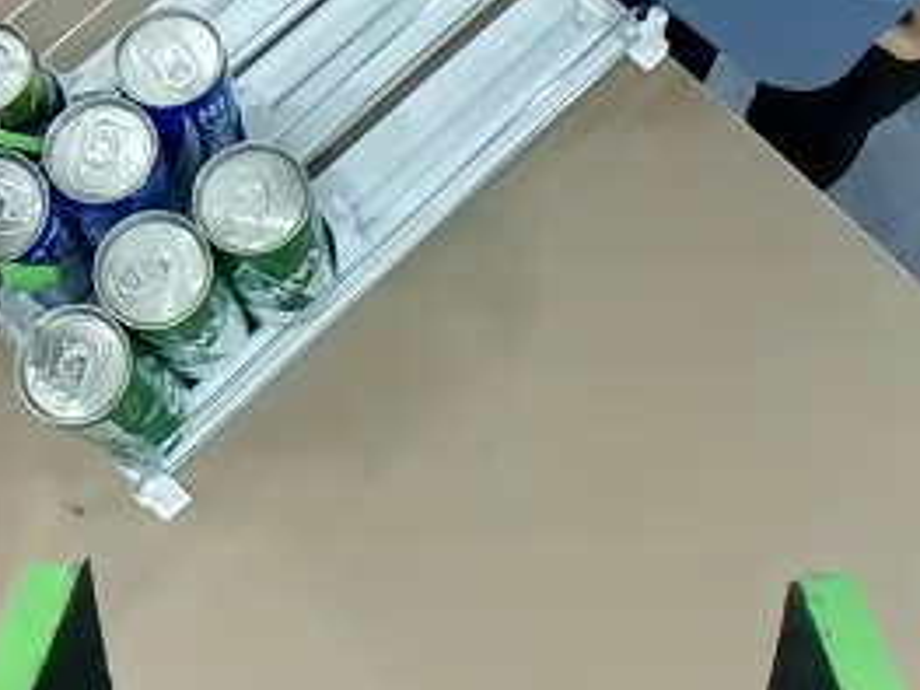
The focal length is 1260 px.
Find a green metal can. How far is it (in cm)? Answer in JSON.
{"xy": [159, 285], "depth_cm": 52.5}
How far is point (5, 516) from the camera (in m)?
0.638
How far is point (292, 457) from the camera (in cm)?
64.4
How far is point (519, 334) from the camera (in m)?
0.660
